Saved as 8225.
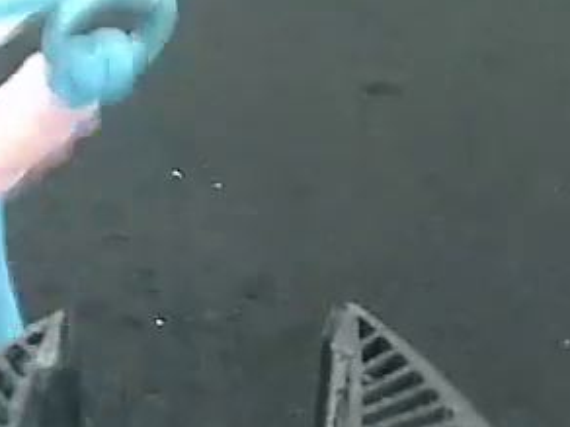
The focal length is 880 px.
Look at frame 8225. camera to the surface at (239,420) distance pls Approximately 0.241 m.
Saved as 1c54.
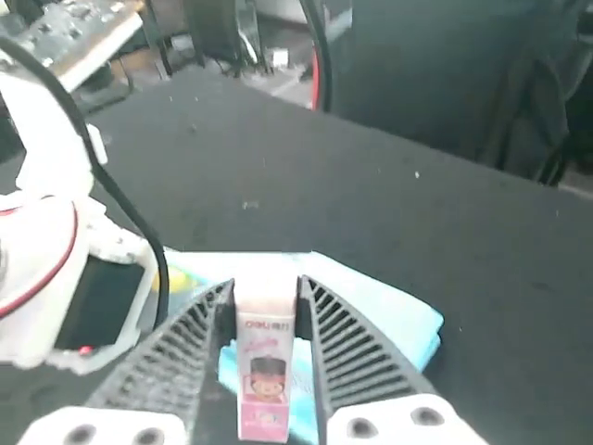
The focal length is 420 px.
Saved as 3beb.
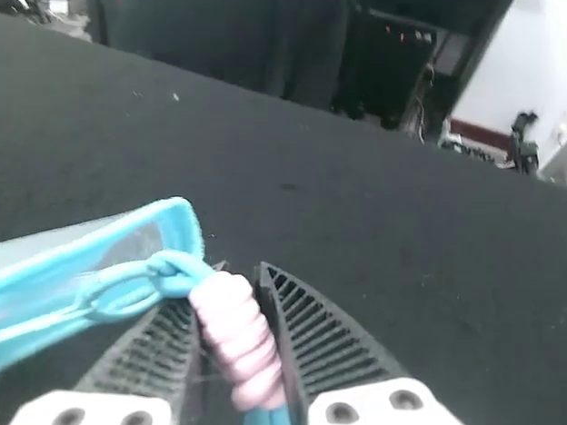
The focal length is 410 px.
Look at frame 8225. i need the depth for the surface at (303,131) Depth: 0.303 m.
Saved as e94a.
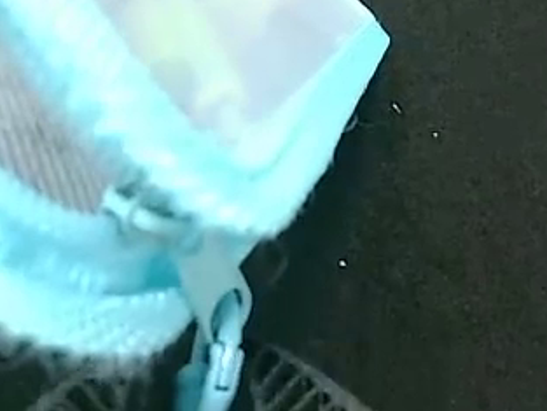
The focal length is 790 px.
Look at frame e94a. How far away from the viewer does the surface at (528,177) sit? Estimated at 0.257 m.
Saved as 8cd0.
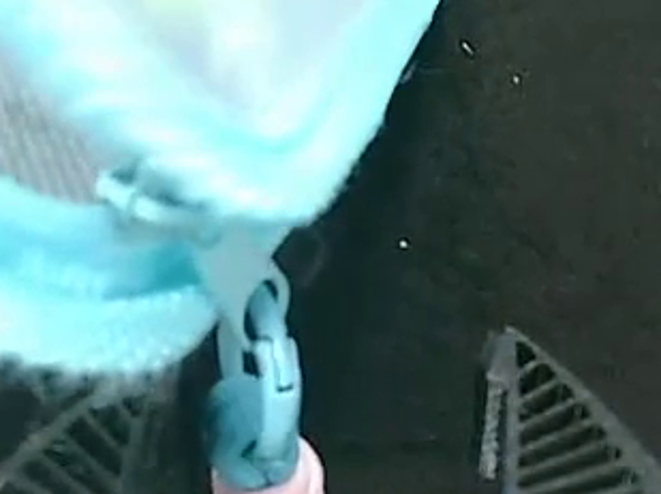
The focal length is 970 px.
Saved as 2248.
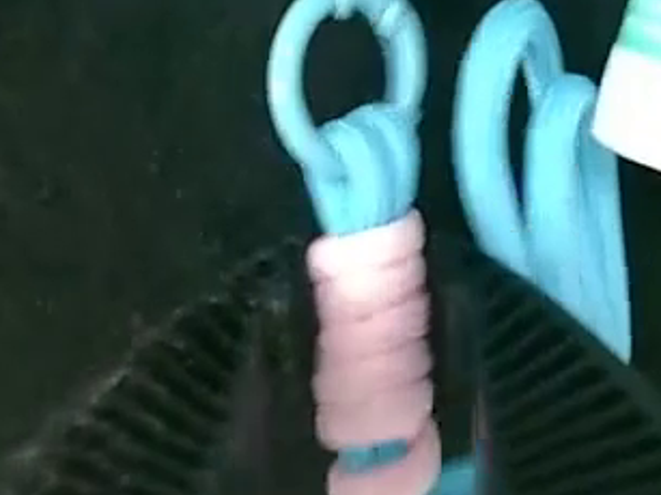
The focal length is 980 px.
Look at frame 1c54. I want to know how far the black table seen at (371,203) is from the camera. Around 0.416 m.
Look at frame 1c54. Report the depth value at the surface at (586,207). That's 0.384 m.
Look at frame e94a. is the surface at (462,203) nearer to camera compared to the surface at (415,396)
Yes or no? No
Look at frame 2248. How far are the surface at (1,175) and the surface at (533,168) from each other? approx 0.075 m
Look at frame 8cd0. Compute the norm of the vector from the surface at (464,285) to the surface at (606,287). It comes to 0.035 m.
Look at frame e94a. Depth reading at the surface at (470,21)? Its depth is about 0.284 m.
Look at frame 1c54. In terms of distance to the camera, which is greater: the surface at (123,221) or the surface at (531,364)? The surface at (123,221) is deeper.
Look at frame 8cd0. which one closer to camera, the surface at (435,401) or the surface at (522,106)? the surface at (435,401)
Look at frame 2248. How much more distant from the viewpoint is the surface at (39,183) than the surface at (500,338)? 0.033 m.
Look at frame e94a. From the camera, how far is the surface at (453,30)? Estimated at 0.280 m.
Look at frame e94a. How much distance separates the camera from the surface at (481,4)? Its depth is about 0.290 m.
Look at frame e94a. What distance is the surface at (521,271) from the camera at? About 0.240 m from the camera.
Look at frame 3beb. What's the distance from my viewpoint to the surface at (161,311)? That's 0.106 m.
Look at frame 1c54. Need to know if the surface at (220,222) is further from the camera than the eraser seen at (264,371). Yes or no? Yes
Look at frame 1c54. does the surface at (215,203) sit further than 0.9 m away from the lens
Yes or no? No
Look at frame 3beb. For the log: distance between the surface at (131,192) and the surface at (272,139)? Straight line: 0.132 m.
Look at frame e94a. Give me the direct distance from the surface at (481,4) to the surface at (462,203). ~0.085 m
